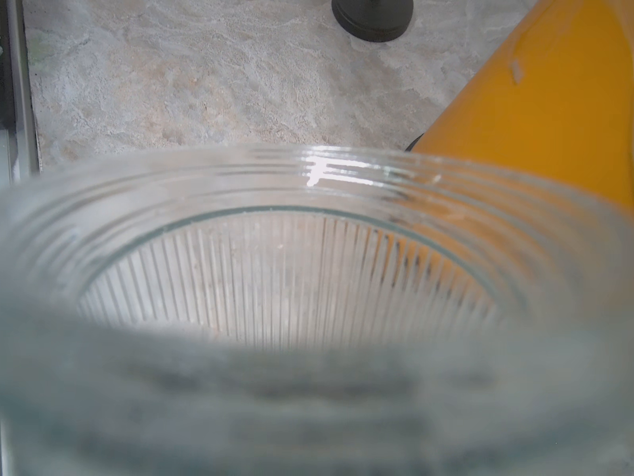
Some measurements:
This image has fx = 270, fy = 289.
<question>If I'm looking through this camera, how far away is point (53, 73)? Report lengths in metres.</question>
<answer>0.294 m</answer>
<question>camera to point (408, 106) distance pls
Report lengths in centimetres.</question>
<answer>39.4 cm</answer>
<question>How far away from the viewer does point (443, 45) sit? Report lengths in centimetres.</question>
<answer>45.0 cm</answer>
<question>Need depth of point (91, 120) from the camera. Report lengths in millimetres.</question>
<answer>286 mm</answer>
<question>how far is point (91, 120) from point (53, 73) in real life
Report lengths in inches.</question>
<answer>3.3 in</answer>
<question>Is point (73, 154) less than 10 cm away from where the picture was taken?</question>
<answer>no</answer>
